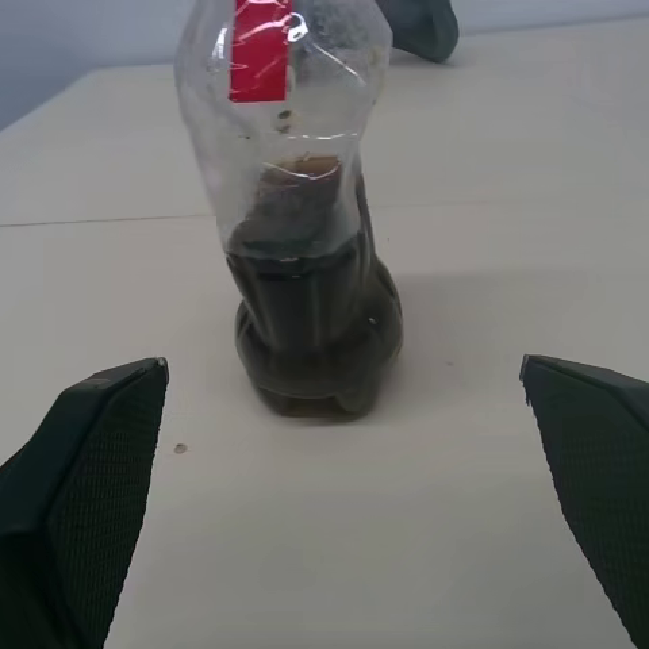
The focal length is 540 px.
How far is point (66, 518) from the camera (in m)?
0.061
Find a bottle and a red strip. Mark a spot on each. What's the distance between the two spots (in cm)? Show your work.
Bottle: pixel (280, 81), depth ≈ 11.7 cm
Red strip: pixel (262, 20), depth ≈ 11.5 cm
Gap in the image plane ≈ 1.3 cm
Depth gap = 11.7 - 11.5 = 0.2 cm
Distance = sqrt(gap in the image plane^2 + depth gap^2) = sqrt(1.3^2 + 0.2^2) = 1.3 cm
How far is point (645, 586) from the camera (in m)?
0.067
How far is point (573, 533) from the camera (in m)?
0.082
